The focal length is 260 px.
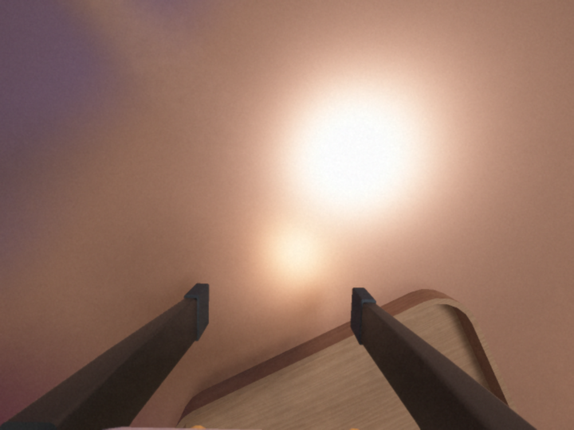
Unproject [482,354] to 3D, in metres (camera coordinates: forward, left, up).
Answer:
(0.216, -0.164, -0.117)

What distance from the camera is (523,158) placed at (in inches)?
8.87

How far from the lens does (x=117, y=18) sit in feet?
0.700

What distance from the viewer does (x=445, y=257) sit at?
0.228 metres

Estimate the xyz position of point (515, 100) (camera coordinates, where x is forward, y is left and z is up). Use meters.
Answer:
(0.223, -0.197, 0.099)

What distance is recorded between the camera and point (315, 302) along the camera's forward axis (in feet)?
0.749

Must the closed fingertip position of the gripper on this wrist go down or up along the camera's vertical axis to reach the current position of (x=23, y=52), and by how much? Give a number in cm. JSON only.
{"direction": "up", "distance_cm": 19.2}

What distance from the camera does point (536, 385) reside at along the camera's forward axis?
0.774ft

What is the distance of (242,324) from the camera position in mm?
228

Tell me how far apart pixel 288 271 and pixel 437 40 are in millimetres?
234

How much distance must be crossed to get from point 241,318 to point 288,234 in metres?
0.086

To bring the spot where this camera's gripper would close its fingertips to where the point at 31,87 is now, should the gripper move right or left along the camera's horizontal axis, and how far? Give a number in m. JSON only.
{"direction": "left", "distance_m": 0.209}

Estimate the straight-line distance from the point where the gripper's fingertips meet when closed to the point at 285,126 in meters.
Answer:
0.145

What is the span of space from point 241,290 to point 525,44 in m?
0.323

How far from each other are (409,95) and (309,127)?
8.9 cm

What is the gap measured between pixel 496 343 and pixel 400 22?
0.294 metres

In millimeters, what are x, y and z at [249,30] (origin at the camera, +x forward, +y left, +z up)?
(216, 31, 154)

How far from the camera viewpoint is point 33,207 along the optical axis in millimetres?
220

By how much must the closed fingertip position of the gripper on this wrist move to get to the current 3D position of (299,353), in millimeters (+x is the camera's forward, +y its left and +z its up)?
(54, -15, -59)

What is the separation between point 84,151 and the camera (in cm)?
21.8

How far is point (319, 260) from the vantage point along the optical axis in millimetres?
227

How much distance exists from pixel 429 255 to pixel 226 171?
0.632 feet
